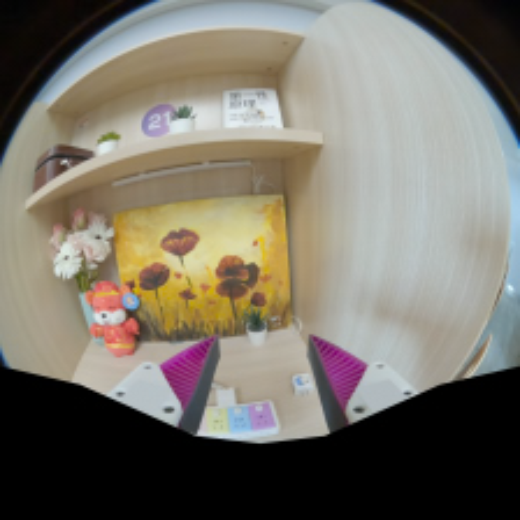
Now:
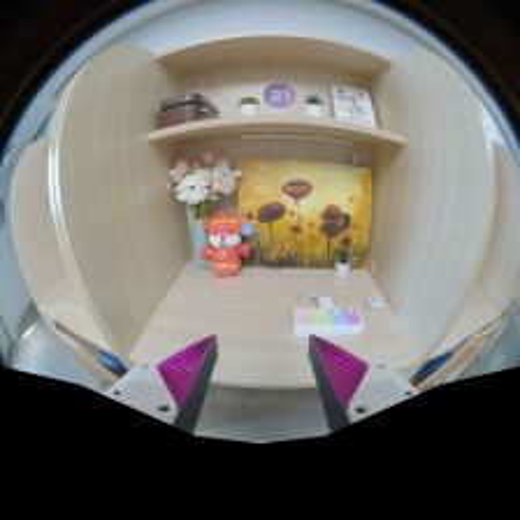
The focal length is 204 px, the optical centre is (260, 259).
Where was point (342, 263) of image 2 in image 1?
[254, 330]
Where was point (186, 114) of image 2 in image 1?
[47, 173]
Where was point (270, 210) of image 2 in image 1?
[152, 274]
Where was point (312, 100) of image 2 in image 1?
[180, 114]
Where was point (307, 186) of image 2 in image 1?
[192, 236]
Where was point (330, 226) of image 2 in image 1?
[231, 284]
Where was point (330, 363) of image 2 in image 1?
on the gripper
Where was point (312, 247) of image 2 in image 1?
[212, 313]
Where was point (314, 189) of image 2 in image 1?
[201, 238]
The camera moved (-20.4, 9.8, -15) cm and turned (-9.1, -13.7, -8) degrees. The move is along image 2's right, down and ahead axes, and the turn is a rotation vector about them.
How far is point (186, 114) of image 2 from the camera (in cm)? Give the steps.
Same point in image 1: (47, 173)
Lens distortion: too large to triangulate
Depth ≈ 42.3 cm
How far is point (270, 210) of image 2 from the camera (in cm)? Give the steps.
Same point in image 1: (152, 274)
Lens distortion: too large to triangulate
Depth ≈ 71.0 cm
